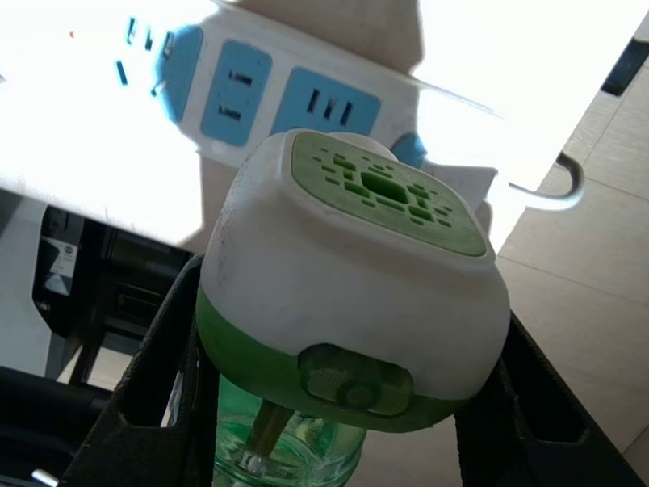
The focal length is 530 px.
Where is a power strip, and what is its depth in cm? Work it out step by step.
Location: (242, 79)
Opposite edges: (112, 39), (483, 183)
Apparent span = √((483 − 112)² + (183 − 39)²) = 398 px
Physical span ≈ 16.5 cm
Depth = focal length × physical span ÷ apparent span = 530 × 16.5 ÷ 398 = 22.0 cm
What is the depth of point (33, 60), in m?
0.21
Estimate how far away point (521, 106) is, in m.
0.21
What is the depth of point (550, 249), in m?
1.12
